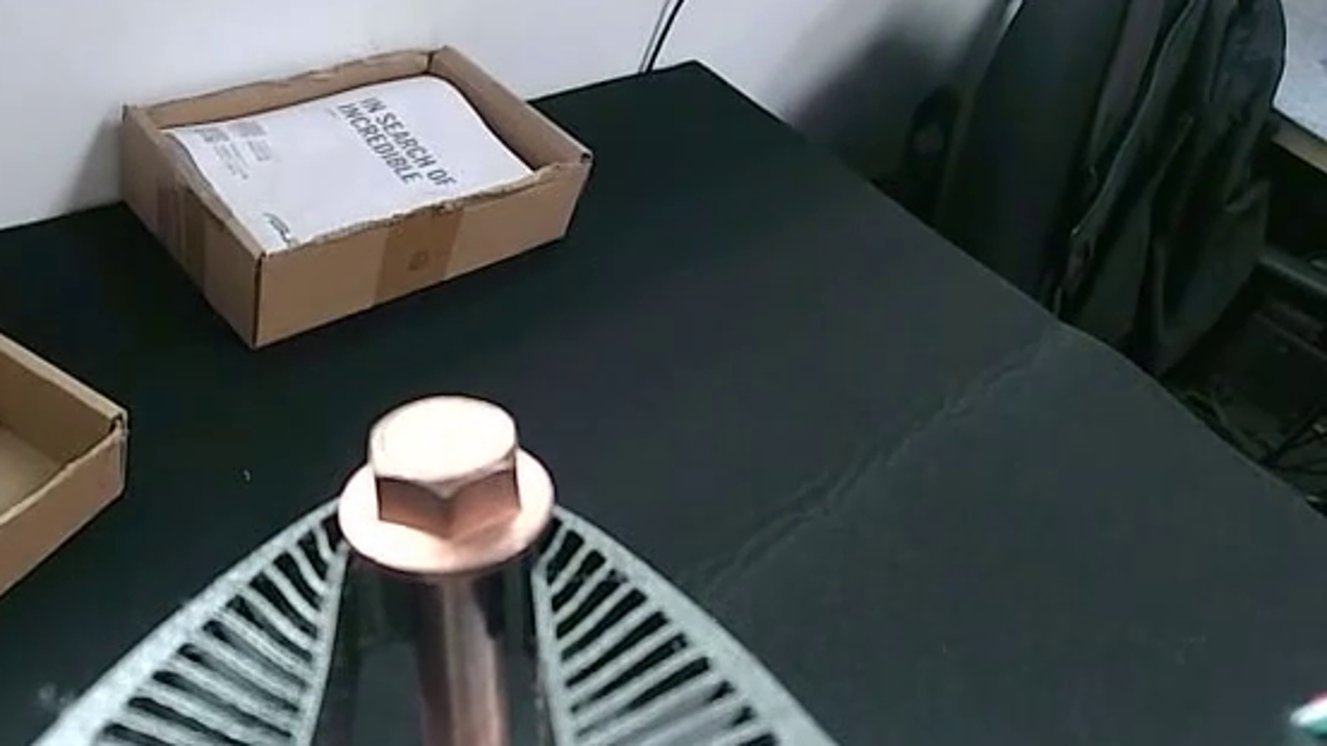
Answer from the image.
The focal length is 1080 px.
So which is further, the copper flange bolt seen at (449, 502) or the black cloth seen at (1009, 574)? black cloth
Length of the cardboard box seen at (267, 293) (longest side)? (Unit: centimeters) 20.3
